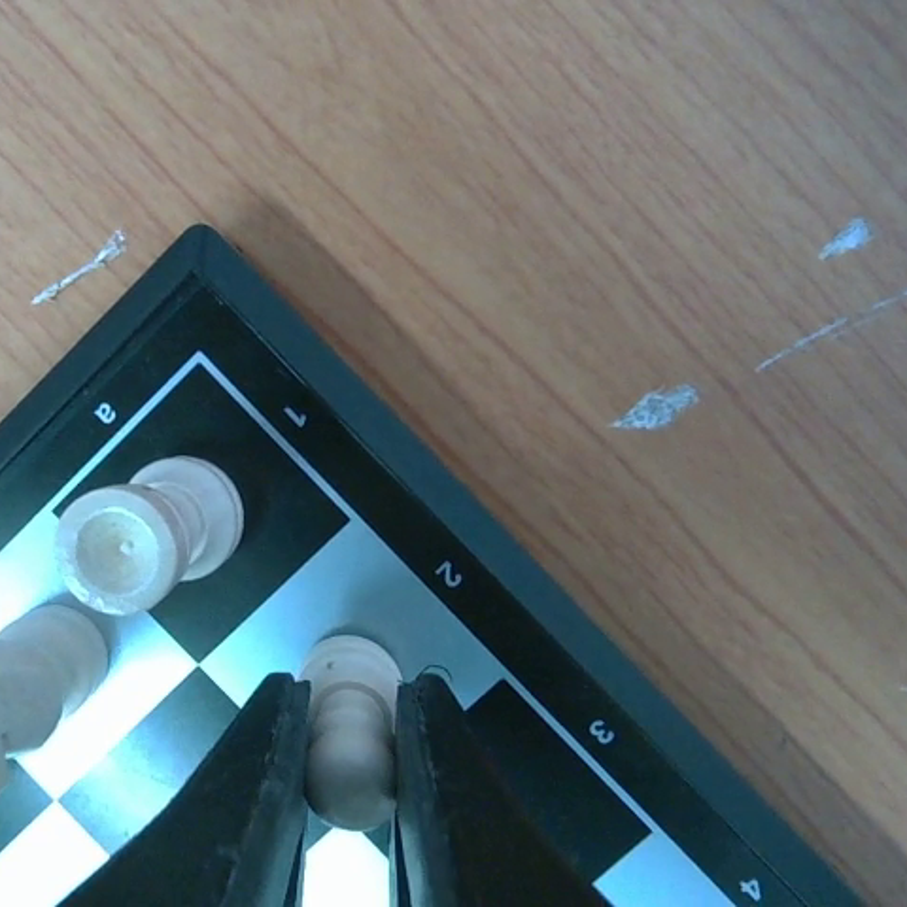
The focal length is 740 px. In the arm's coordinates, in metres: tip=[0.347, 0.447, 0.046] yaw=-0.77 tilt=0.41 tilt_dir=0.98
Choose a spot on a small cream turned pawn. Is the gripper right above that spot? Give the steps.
Small cream turned pawn: at (352, 671)
Where the gripper would land: (358, 714)
Offset right in the image ≈ -0.002 m
Offset up in the image ≈ 0.005 m
Image right, in the arm's axes = (cos(yaw), sin(yaw)) = (cos(-0.77), sin(-0.77)) = (0.718, -0.696)
Image up, in the arm's axes = (-sin(yaw), cos(yaw)) = (0.696, 0.718)
Move = offset right × image right + offset up × image up = -0.002 × (0.718, -0.696) + 0.005 × (0.696, 0.718) = (0.002, 0.005) m
Target = tip + move = (0.347, 0.447) + (0.002, 0.005) = (0.349, 0.452) m
Distance to move = √(0.002² + 0.005²) = 0.005 m
Lined up (within 0.02 m)? 0.005 < 0.02, so yes
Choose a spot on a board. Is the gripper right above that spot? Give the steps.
Board: at (369, 543)
Where the gripper would land: (358, 714)
Offset right in the image ≈ 0.000 m
Offset up in the image ≈ 0.021 m
Image right, in the arm's axes = (cos(yaw), sin(yaw)) = (cos(-0.77), sin(-0.77)) = (0.718, -0.696)
Image up, in the arm's axes = (-sin(yaw), cos(yaw)) = (0.696, 0.718)
Move = offset right × image right + offset up × image up = 0.000 × (0.718, -0.696) + 0.021 × (0.696, 0.718) = (0.015, 0.015) m
Target = tip + move = (0.347, 0.447) + (0.015, 0.015) = (0.362, 0.462) m
Distance to move = √(0.015² + 0.015²) = 0.021 m
Lined up (within 0.02 m)? 0.021 ≥ 0.02, so no
